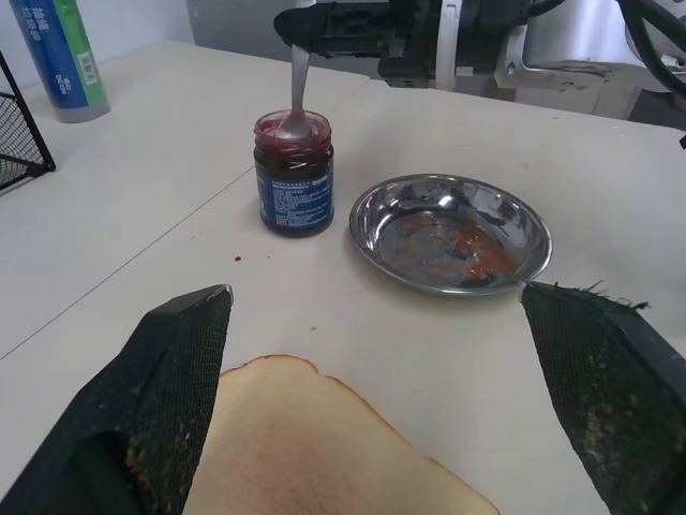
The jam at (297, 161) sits 27.9 cm from the camera.
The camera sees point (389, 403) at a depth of 21.6 cm.
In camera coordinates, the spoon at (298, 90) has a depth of 27.8 cm.
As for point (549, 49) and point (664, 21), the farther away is point (549, 49).
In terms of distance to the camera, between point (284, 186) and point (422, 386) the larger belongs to point (284, 186).
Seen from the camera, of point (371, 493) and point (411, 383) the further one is point (411, 383).
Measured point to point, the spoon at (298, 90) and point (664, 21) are 19.5 cm apart.
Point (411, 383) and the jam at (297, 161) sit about 15.7 cm from each other.
